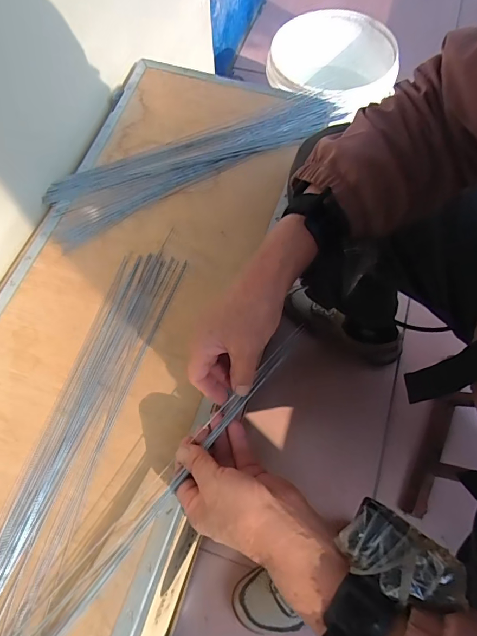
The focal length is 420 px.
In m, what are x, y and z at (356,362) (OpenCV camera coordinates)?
(0.233, 0.087, 0.830)

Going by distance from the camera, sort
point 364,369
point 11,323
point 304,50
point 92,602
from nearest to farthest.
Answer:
point 92,602, point 11,323, point 364,369, point 304,50

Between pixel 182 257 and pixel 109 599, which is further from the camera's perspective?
pixel 182 257

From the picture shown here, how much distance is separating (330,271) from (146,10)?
0.673 meters

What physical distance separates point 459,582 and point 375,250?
0.850 feet

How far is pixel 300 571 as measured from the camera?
29.1cm

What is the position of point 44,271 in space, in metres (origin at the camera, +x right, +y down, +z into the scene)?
(-0.249, -0.060, 0.542)

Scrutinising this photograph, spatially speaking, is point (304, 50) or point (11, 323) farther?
point (304, 50)

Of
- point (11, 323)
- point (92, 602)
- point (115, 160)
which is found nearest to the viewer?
point (92, 602)

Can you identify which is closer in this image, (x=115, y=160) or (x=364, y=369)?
(x=115, y=160)

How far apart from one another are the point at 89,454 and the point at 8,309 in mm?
210

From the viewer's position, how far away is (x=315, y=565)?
29.3 cm

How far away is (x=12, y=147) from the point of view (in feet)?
1.857

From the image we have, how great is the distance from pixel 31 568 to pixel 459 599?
36.7 centimetres

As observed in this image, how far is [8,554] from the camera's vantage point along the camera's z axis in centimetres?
40.8

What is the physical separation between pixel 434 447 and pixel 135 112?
74.9cm

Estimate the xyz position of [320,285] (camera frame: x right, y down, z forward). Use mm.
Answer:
(74, -29, 381)

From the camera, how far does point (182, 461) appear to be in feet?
1.277

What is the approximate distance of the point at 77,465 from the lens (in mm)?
441

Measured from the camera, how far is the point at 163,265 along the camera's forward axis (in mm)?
535

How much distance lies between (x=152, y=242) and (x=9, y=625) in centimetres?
42.4

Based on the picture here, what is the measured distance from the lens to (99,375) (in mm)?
479

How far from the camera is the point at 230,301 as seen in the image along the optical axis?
1.167ft
